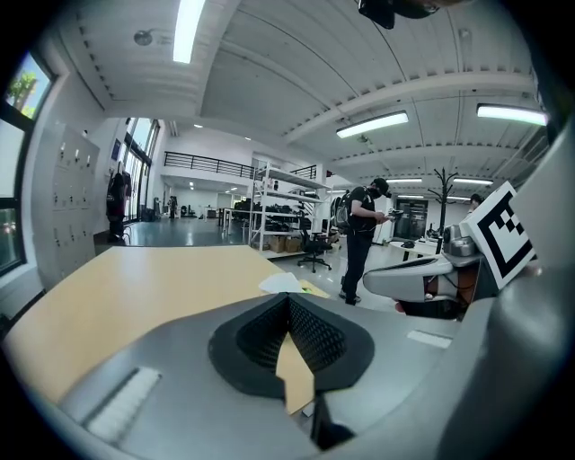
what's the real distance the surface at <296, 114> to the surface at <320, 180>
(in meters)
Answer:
2.042 m
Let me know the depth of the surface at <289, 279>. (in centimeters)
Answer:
36.5 cm
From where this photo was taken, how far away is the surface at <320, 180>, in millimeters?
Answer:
3782 mm
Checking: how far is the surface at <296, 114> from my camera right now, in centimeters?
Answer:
201.9 cm
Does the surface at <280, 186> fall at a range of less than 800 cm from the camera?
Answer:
yep
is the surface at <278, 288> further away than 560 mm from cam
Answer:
nope
